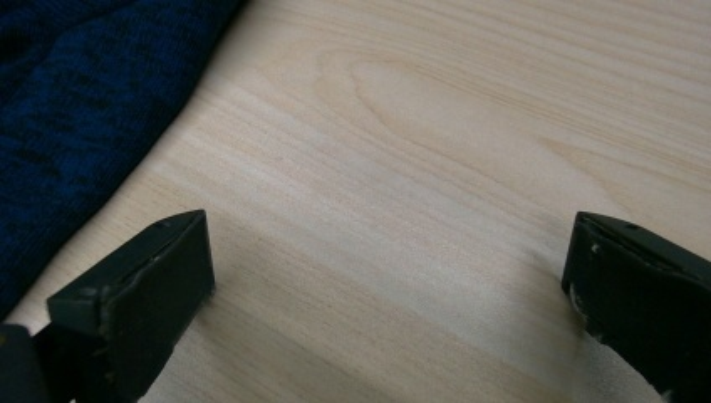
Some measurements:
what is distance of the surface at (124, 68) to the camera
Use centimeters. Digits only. 11.8
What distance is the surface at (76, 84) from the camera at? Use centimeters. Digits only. 11.4
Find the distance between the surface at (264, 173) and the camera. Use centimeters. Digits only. 11.6
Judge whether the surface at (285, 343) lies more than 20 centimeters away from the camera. no
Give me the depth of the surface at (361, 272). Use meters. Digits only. 0.101
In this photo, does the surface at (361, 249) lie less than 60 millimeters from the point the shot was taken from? no
